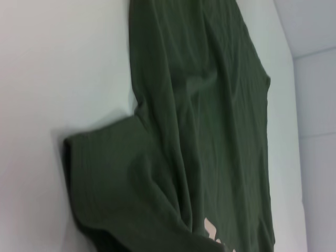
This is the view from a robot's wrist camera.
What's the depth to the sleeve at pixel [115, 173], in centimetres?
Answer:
23.1cm
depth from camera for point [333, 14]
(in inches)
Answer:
40.8in
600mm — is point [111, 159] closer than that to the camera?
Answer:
Yes
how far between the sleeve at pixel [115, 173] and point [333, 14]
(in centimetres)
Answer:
106.9cm
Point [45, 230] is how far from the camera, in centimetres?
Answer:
18.4cm
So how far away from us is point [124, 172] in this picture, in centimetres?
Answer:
23.9cm
